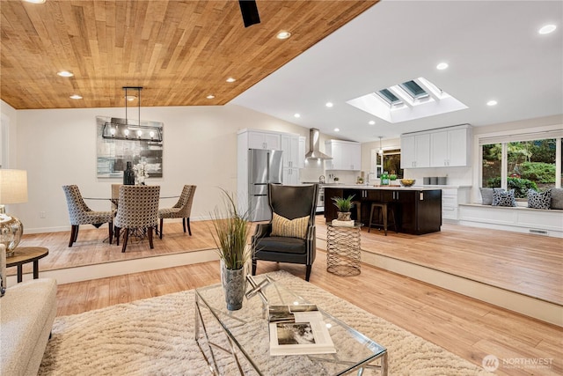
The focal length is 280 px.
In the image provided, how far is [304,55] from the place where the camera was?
4.24 meters

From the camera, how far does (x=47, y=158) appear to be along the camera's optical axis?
5160mm

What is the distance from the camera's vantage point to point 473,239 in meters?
4.52

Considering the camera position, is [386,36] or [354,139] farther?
[354,139]

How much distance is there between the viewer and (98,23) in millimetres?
2518

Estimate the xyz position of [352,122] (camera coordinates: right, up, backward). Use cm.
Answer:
(180, 166, -718)

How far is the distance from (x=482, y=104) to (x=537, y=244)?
2605 mm

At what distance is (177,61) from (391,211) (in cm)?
415

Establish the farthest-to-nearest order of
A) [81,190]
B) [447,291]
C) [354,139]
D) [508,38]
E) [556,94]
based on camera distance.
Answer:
[354,139], [81,190], [556,94], [508,38], [447,291]

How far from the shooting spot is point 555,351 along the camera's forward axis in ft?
6.10

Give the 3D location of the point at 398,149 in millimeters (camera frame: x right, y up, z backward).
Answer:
(3285, 1083, -7898)

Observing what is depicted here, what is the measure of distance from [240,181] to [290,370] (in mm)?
5552

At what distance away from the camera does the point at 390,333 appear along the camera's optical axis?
206 centimetres

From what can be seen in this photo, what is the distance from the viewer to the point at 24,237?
15.5ft

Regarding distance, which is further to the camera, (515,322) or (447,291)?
(447,291)

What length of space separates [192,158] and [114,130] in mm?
2134

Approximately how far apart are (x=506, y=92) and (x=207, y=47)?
4.82 metres

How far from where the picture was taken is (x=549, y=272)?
2918 millimetres

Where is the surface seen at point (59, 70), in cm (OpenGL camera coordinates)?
(-269, 143, -342)

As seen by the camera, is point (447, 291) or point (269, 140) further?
point (269, 140)

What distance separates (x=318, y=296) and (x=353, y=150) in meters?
6.71

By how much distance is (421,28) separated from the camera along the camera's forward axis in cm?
338

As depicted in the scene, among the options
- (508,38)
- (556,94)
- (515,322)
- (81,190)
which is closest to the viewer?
(515,322)
